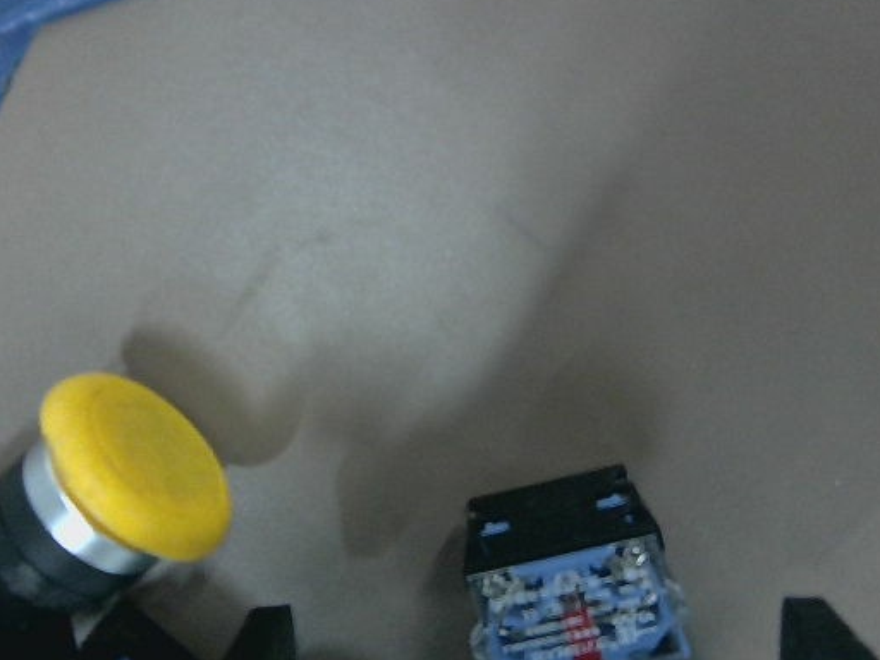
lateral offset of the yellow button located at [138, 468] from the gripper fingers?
left by 6.6cm

